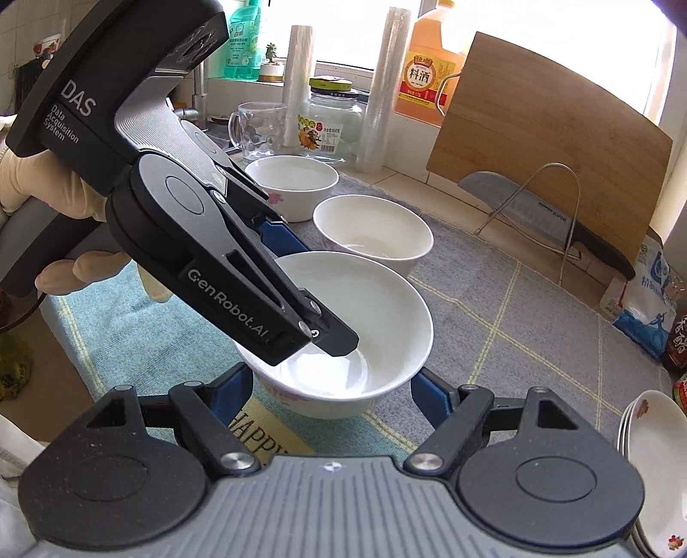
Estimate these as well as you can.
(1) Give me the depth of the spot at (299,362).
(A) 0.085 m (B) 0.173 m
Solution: B
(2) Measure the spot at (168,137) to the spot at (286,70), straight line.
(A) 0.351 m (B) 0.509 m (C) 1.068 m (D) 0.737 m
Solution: B
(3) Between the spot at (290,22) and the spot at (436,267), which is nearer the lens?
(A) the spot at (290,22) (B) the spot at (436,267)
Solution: B
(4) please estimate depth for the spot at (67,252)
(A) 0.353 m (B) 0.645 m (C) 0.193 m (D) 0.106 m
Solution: D
